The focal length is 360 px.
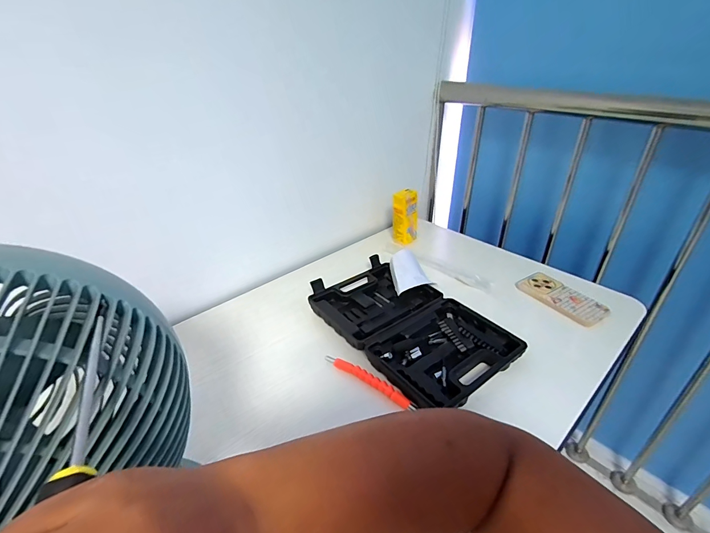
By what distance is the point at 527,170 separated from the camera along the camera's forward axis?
0.960 m

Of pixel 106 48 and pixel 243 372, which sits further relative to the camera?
pixel 106 48

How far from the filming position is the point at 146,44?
2.677 ft

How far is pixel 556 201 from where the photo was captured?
36.80 inches

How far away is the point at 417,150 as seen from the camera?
1038 millimetres

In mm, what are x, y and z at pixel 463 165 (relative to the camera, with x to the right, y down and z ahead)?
(324, -300, 1079)

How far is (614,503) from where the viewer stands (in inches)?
9.09

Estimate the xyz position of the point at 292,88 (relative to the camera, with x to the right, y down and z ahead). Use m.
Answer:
(-0.156, -0.447, 0.925)

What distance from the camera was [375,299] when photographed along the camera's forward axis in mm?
720

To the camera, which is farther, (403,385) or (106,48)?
(106,48)

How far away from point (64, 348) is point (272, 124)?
84.7 cm

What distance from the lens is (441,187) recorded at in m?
1.226

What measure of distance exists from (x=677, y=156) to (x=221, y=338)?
93.0 cm

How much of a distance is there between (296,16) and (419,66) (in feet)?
1.060

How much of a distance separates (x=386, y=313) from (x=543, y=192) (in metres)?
0.584

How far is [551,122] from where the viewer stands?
32.77 inches

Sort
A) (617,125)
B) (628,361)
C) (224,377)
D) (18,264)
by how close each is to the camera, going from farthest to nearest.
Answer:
(628,361), (617,125), (224,377), (18,264)

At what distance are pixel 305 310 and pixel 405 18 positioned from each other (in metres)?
0.752

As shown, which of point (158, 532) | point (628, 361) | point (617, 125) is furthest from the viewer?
point (628, 361)

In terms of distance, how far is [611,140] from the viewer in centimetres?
77.3

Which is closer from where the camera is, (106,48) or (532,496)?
(532,496)

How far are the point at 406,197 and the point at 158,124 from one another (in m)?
0.603

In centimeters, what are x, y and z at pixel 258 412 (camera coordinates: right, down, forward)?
(-13.9, 21.0, 51.9)
